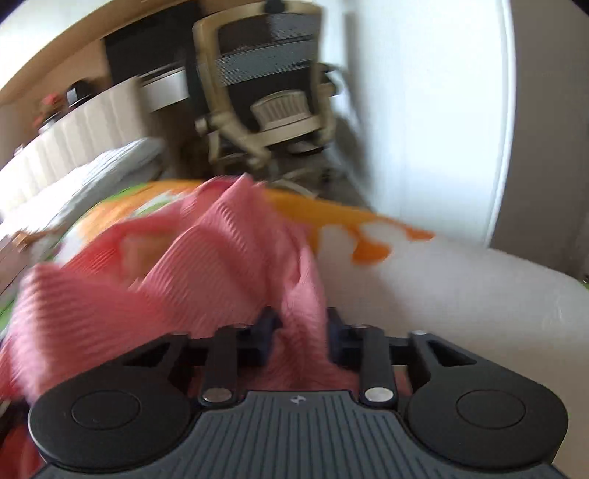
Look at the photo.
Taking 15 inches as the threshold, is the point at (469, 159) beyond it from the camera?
yes
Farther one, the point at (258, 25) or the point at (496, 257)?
the point at (258, 25)
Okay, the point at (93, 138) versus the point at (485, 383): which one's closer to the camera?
the point at (485, 383)
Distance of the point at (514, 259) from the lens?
roughly 7.4 inches
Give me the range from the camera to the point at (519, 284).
roughly 6.5 inches
